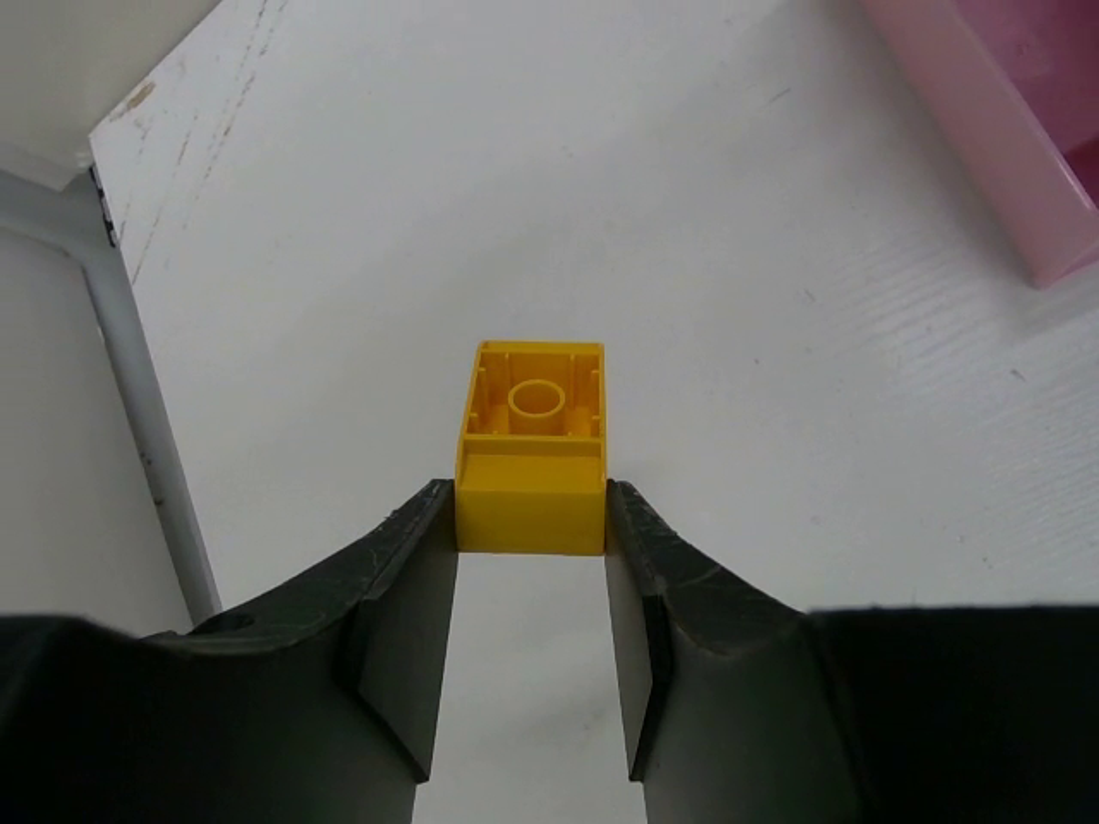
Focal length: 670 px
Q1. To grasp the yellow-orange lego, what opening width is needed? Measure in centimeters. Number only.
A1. 3.1

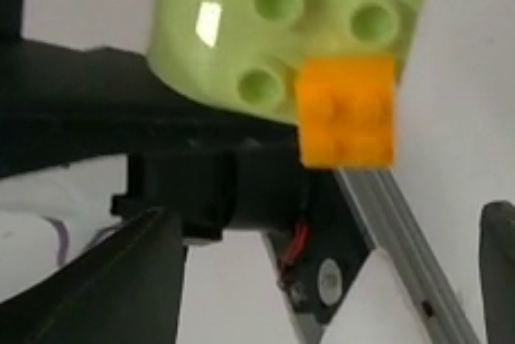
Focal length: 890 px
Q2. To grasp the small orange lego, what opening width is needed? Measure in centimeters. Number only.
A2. 1.6

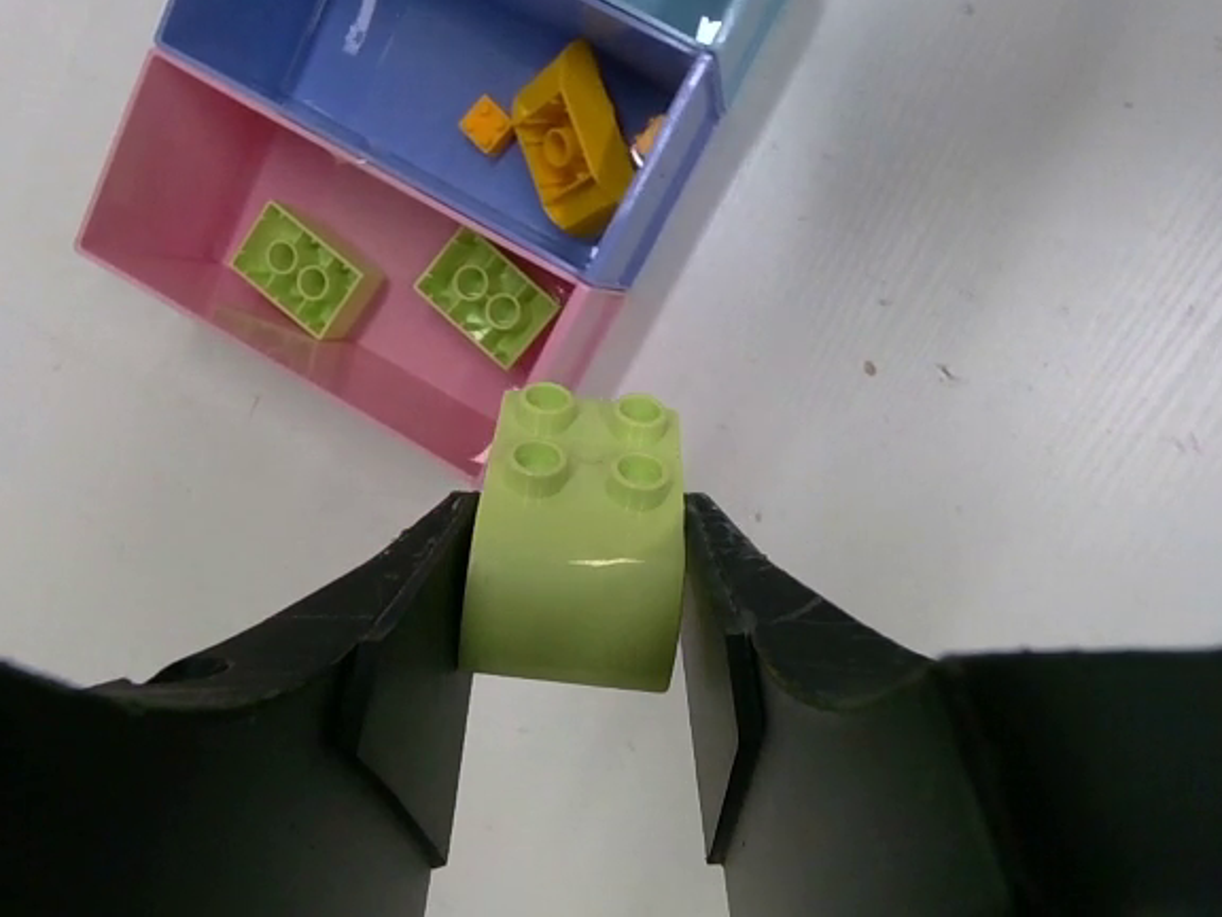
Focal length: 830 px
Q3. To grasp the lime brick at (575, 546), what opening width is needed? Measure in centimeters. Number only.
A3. 3.0

